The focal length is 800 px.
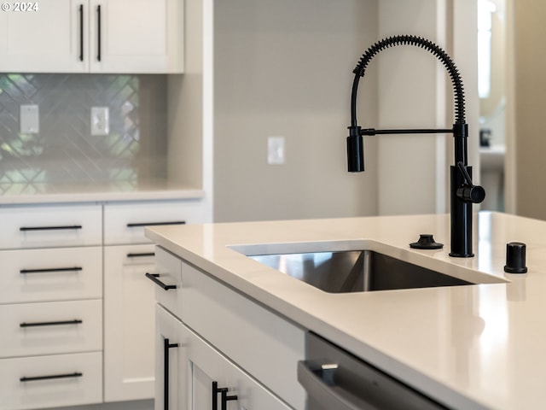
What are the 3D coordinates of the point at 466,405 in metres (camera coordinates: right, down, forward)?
(0.18, 0.18, 0.74)

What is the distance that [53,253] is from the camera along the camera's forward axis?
2930 mm

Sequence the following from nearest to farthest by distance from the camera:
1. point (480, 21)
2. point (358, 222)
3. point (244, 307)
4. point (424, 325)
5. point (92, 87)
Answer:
point (424, 325), point (244, 307), point (358, 222), point (92, 87), point (480, 21)

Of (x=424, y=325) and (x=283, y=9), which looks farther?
(x=283, y=9)

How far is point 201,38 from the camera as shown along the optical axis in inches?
122

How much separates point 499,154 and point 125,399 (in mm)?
4431

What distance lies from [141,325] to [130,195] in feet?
1.67

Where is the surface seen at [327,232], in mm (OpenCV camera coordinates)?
(131, 67, 1934)

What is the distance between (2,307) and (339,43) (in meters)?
1.91

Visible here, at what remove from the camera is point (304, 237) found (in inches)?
72.6

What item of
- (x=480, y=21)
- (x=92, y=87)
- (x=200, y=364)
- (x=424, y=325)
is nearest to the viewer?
(x=424, y=325)

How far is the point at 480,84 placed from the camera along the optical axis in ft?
24.3

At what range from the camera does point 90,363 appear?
9.84 feet

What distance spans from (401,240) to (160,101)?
2.10m

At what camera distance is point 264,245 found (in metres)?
1.76

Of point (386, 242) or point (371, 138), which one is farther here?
point (371, 138)

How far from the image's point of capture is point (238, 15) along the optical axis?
140 inches

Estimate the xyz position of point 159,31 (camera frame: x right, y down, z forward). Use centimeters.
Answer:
(-46, -71, 325)

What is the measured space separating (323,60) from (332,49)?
0.21 feet

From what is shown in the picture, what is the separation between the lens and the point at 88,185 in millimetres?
3330

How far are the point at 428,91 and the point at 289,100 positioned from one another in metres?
0.65

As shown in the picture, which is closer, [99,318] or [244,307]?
[244,307]

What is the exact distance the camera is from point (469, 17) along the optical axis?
3.30 meters
